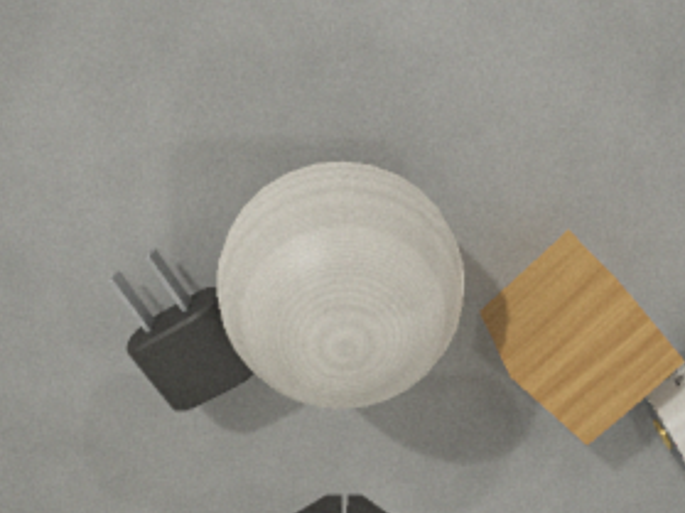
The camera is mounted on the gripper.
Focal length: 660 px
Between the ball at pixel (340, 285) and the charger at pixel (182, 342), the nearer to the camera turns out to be the ball.
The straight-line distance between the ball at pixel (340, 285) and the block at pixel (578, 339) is 0.066 meters.
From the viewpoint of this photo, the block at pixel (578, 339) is 0.152 meters away.
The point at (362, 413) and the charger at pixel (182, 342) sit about 0.064 meters from each other.
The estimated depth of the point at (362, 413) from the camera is 0.200 meters.
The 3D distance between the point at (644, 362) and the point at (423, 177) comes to 0.076 meters.
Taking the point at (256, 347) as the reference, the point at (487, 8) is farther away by 0.023 meters.
